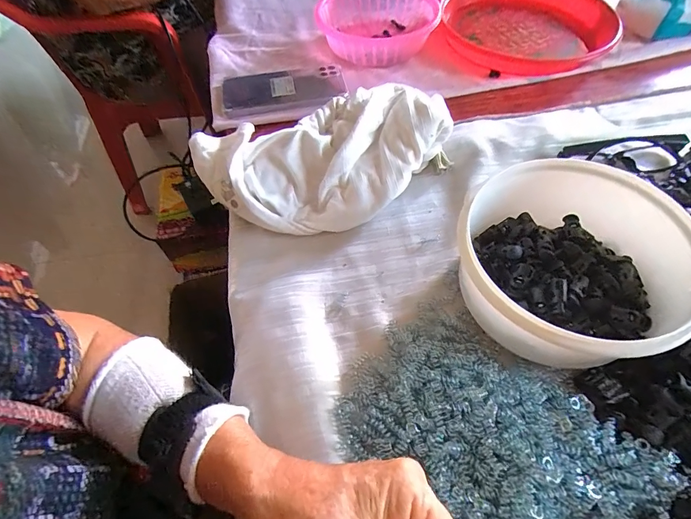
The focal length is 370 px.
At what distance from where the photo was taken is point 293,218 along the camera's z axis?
0.378m

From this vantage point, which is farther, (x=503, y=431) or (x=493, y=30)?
(x=493, y=30)

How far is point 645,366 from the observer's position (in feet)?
0.908

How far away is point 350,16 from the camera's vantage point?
63.5cm

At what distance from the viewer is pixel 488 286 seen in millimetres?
253

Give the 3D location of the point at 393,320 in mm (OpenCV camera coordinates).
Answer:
(42, 53, 324)

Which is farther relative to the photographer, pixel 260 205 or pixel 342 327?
pixel 260 205

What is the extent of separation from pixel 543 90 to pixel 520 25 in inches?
5.88

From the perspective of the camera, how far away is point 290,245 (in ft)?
1.226

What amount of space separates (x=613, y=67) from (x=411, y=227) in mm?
402

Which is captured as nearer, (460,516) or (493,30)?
(460,516)

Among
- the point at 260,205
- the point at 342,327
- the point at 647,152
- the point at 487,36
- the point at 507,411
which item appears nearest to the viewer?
the point at 507,411

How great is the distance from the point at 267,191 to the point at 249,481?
0.263m

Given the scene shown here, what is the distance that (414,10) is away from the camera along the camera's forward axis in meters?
0.620

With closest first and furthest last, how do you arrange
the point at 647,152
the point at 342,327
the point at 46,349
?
the point at 46,349
the point at 342,327
the point at 647,152

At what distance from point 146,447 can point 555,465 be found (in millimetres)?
256

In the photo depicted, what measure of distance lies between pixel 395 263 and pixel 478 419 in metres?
0.153

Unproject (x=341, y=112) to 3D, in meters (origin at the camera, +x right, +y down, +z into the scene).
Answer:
(-0.005, -0.166, 0.419)

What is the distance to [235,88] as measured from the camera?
57.2 cm

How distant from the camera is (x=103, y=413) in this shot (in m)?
0.242

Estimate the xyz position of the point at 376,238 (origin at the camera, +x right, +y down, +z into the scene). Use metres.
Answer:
(0.031, -0.021, 0.376)

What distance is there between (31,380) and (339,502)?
0.634 feet

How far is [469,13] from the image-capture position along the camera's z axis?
0.615 m
